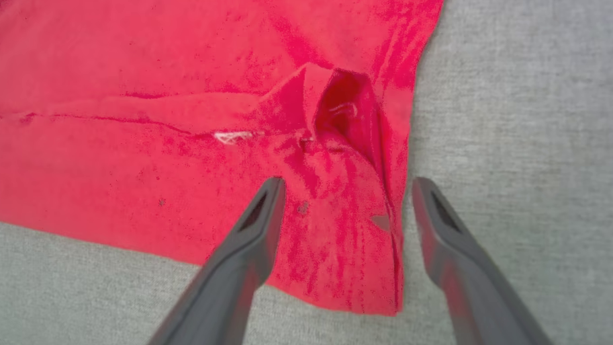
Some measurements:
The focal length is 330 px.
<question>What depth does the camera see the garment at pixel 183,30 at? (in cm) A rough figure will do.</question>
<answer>18</answer>
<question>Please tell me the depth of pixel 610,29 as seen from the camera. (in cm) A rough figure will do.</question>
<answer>12</answer>
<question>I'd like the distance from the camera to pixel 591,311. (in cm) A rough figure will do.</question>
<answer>11</answer>
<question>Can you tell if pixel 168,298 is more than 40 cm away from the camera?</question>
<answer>Nope.</answer>
